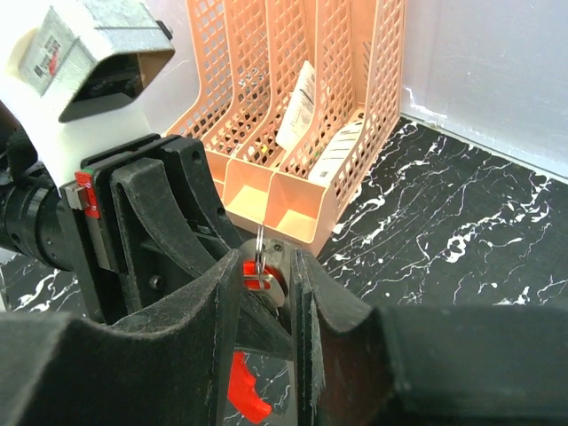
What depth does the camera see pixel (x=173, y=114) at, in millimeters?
742 mm
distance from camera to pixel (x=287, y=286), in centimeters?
17.4 cm
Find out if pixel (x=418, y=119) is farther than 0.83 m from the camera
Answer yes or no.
no
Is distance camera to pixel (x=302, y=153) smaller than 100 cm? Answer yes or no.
yes
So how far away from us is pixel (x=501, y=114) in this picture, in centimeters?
51.8 cm
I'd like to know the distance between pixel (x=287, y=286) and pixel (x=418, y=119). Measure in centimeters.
54.2 cm
